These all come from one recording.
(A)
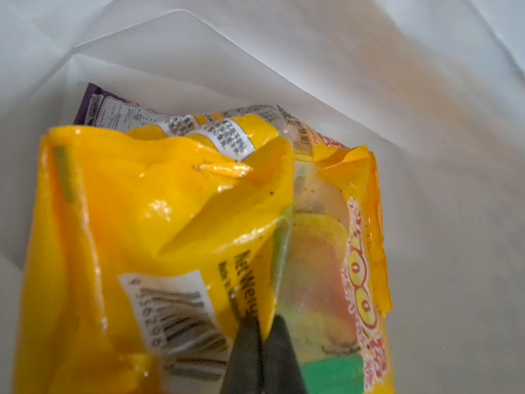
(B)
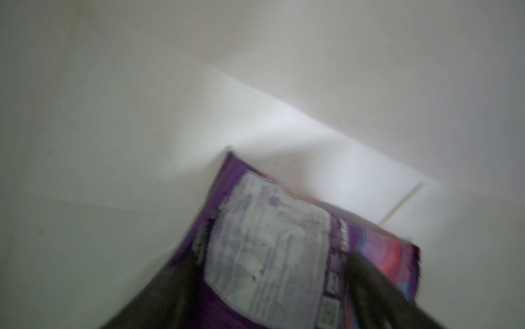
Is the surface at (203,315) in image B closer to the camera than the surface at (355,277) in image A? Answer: yep
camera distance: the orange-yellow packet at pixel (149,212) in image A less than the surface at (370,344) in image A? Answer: yep
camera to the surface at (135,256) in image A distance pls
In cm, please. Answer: 10.0
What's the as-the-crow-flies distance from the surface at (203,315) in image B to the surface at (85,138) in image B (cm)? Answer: 10.4
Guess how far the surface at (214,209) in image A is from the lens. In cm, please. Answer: 11.0
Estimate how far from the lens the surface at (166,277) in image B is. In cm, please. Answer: 7.4
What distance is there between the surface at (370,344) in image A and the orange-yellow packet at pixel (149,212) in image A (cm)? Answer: 8.4
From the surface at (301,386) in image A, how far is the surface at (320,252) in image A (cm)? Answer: 4.9
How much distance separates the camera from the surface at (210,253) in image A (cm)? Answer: 10.2
